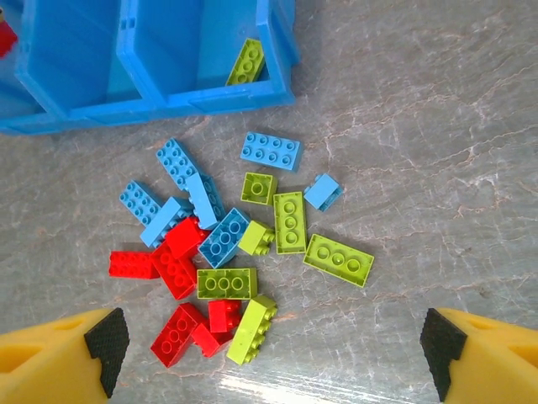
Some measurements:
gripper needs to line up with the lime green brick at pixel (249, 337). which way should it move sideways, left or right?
Left
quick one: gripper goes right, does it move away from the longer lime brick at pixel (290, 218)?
No
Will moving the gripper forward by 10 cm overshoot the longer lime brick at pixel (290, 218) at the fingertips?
No
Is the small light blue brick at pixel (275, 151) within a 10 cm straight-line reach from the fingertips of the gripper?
No
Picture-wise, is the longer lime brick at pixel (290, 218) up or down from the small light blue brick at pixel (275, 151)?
Down
